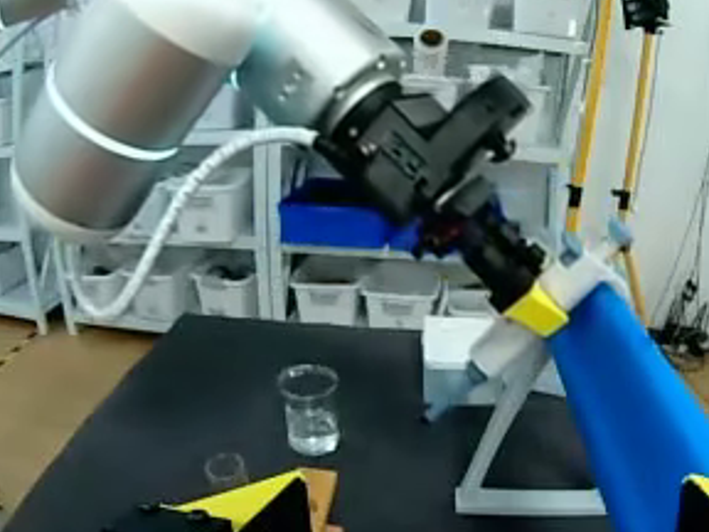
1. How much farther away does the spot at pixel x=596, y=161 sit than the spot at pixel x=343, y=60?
About 1.898 metres.
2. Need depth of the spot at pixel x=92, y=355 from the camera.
About 2.262 metres.
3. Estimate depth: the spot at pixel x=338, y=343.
About 0.805 metres.
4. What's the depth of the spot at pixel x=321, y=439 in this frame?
About 0.552 metres.
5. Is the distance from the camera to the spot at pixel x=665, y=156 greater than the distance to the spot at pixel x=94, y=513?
Yep.
